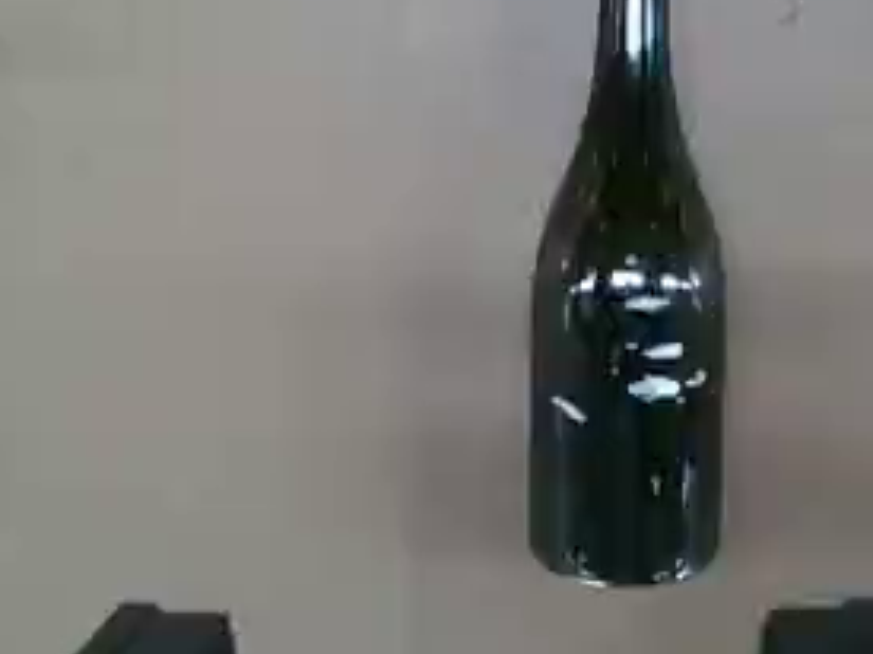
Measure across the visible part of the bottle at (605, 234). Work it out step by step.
Physical span ≈ 7.5 cm
Edge pixels: (544, 234), (715, 234)
Span in the image = 715 − 544 = 171 px
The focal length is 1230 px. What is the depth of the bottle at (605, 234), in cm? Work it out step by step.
Depth = focal length × physical span ÷ span in the image = 1230 × 7.5 ÷ 171 = 53.9 cm
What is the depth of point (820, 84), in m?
0.566
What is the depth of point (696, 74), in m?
0.567
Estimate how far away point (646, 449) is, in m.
0.508
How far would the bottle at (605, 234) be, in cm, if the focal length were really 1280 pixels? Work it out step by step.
Depth = focal length × physical span ÷ span in the image = 1280 × 7.5 ÷ 171 = 56.1 cm
